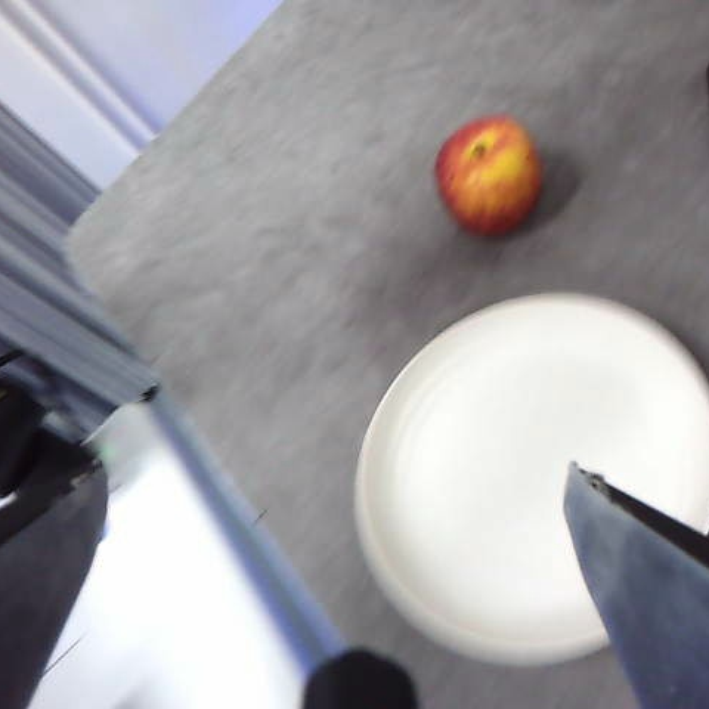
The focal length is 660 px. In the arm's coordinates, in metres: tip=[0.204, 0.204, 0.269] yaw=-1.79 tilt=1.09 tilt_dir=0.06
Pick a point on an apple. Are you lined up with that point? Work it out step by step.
Apple: pixel (489, 163)
Spot straight below the gripper: (597, 704)
Error right in the image ≈ 0.011 m (as if seen from straight overhead; perspective puts the point's pixel left of the landing spot)
Error up in the image ≈ 0.306 m
Image right, in the arm's axes = (cos(yaw), sin(yaw)) = (cos(-1.79), sin(-1.79)) = (-0.217, -0.976)
Image up, in the arm's axes = (-sin(yaw), cos(yaw)) = (0.976, -0.217)
Move = error right × image right + error up × image up = 0.011 × (-0.217, -0.976) + 0.306 × (0.976, -0.217) = (0.296, -0.077) m
New position = tip + move = (0.204, 0.204) + (0.296, -0.077) = (0.500, 0.127) m
Length of the move = √(0.296² + (-0.077)²) = 0.306 m
Lined up (within 0.02 m)? 0.306 ≥ 0.02, so no
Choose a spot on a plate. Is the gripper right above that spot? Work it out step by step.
Plate: pixel (548, 380)
Spot straight below the gripper: (597, 704)
Error right in the image ≈ 0.011 m (as if seen from straight overhead; perspective puts the point's pixel left of the landing spot)
Error up in the image ≈ 0.173 m
Image right, in the arm's axes = (cos(yaw), sin(yaw)) = (cos(-1.79), sin(-1.79)) = (-0.217, -0.976)
Image up, in the arm's axes = (-sin(yaw), cos(yaw)) = (0.976, -0.217)
Move = error right × image right + error up × image up = 0.011 × (-0.217, -0.976) + 0.173 × (0.976, -0.217) = (0.166, -0.048) m
New position = tip + move = (0.204, 0.204) + (0.166, -0.048) = (0.370, 0.156) m
Length of the move = √(0.166² + (-0.048)²) = 0.173 m
Lined up (within 0.02 m)? 0.173 ≥ 0.02, so no
